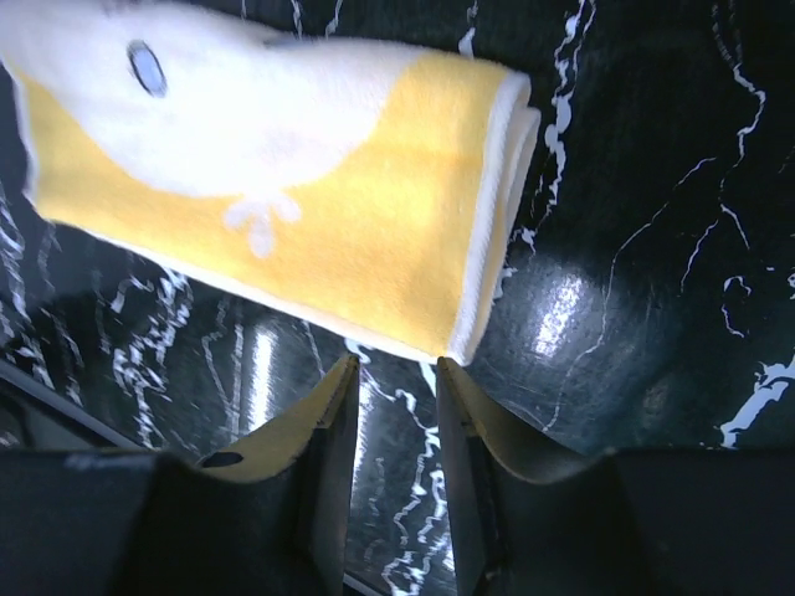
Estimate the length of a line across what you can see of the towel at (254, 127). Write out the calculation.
Real span ≈ 11.6 cm
Opposite edges: (218, 287), (276, 31)
Span in the image = √((276 - 218)² + (287 - 31)²) = 262 px
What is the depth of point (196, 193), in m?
0.222
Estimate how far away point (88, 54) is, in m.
0.211
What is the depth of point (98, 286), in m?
0.320
